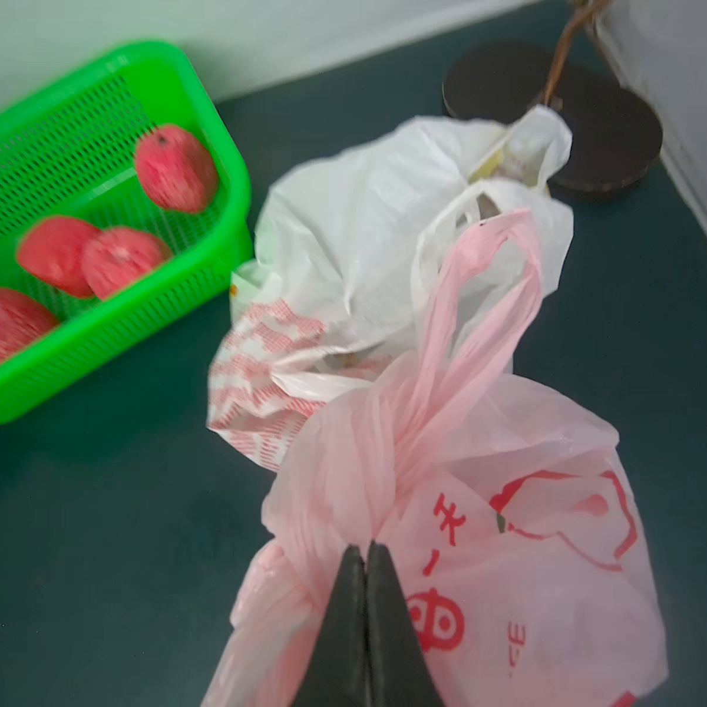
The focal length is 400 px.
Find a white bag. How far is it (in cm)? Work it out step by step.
Pixel: (365, 219)
Opposite edges: (211, 367), (570, 135)
Size in the image = sqrt((570 - 211)**2 + (367 - 135)**2) = 427 px
Physical size ~ 33.5 cm
Distance = focal length * physical size / size in the image = 400 * 33.5 / 427 = 31.4 cm
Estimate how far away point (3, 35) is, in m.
0.413
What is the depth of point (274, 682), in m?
0.091
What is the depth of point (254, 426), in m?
0.291
